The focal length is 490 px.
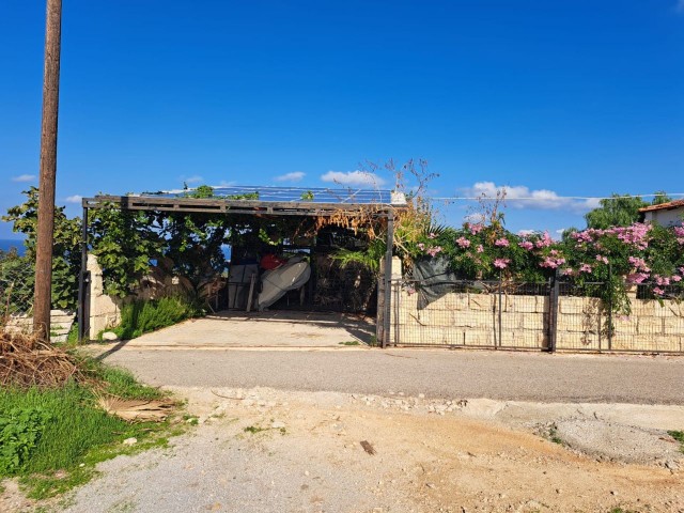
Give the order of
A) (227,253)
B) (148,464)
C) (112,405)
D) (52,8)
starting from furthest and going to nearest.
(227,253)
(52,8)
(112,405)
(148,464)

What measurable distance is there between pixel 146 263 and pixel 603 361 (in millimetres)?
9777

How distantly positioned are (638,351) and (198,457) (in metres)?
8.94

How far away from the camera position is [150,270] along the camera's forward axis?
1218 cm

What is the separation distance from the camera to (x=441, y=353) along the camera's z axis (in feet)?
31.7

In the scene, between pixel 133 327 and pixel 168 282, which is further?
pixel 168 282

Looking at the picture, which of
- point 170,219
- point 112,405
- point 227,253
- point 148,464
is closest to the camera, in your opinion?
point 148,464

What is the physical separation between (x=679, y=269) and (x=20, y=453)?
11246 millimetres

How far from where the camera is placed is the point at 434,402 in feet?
21.1

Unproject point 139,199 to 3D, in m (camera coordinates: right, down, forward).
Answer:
(-4.47, -1.26, 10.74)

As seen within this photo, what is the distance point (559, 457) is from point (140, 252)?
9.72 meters

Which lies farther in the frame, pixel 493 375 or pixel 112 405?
pixel 493 375

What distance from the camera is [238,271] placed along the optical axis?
1647cm

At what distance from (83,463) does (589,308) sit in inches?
364

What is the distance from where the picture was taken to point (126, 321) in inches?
438

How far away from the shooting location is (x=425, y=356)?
930 cm

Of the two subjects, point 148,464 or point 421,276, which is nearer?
point 148,464

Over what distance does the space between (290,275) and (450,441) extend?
11.2 m

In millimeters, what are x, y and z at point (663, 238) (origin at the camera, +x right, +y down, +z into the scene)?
(6618, -363, 10023)

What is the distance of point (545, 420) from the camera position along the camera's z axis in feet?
18.9

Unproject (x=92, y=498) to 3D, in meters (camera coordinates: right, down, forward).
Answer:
(-1.94, 1.88, 3.78)

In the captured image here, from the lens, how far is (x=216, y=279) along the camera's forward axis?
1600cm

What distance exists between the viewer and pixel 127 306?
11.4 m
